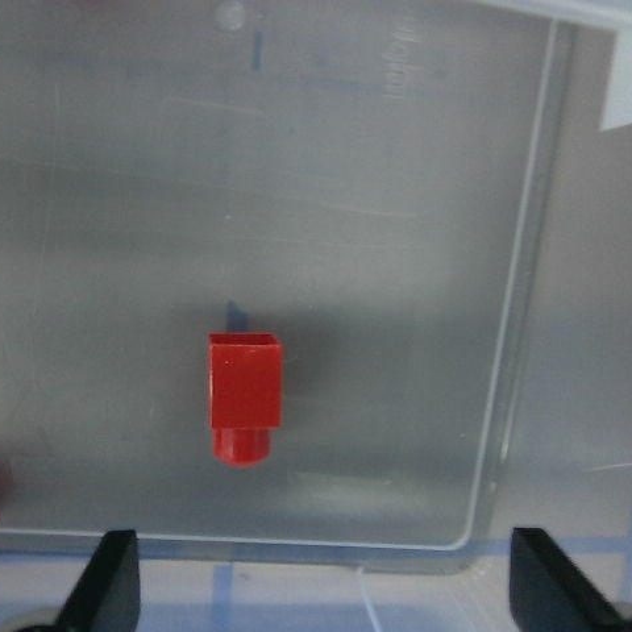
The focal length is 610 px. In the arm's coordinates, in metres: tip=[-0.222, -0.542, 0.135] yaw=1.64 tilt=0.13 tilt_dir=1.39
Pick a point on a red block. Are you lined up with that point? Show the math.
Red block: at (246, 415)
Spot straight below the gripper: (277, 418)
Offset right in the image: about -0.013 m
Offset up in the image: about 0.002 m
Image right, in the arm's axes = (cos(yaw), sin(yaw)) = (cos(1.64), sin(1.64)) = (-0.069, 0.998)
Image up, in the arm's axes = (-sin(yaw), cos(yaw)) = (-0.998, -0.069)
Move = offset right * image right + offset up * image up = -0.013 * (-0.069, 0.998) + 0.002 * (-0.998, -0.069) = (-0.001, -0.013) m
Target = tip + move = (-0.222, -0.542) + (-0.001, -0.013) = (-0.223, -0.555) m
Length of the move = sqrt((-0.001)^2 + (-0.013)^2) = 0.013 m
Lined up (within 0.02 m)? 0.013 < 0.02, so yes
